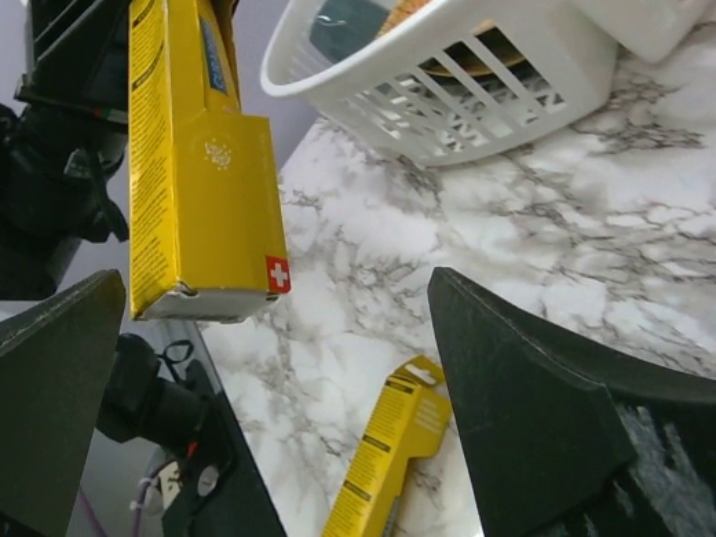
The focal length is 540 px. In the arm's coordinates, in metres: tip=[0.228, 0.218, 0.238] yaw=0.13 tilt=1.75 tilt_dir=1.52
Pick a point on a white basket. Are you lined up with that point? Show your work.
White basket: at (569, 0)
Going straight down, the gripper lands at: (273, 281)
Gap right in the image ≈ 0.133 m
Gap up in the image ≈ 0.232 m
Image right, in the arm's axes = (cos(yaw), sin(yaw)) = (cos(0.13), sin(0.13)) = (0.992, 0.130)
Image up, in the arm's axes = (-sin(yaw), cos(yaw)) = (-0.130, 0.992)
Move = gap right × image right + gap up × image up = 0.133 × (0.992, 0.130) + 0.232 × (-0.130, 0.992) = (0.102, 0.247) m
Goal = tip + move = (0.228, 0.218) + (0.102, 0.247) = (0.330, 0.465) m
Length of the move = √(0.102² + 0.247²) = 0.267 m
Lined up (within 0.02 m)? 0.267 ≥ 0.02, so no
